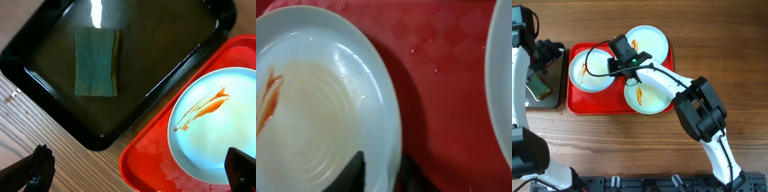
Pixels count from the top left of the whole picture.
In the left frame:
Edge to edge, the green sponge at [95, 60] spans 5.3 centimetres.
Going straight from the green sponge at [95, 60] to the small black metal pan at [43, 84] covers 9.3 centimetres.
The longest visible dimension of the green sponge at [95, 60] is 9.2 centimetres.
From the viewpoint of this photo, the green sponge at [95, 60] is 23.6 centimetres away.
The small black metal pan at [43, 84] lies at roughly 25.9 centimetres from the camera.
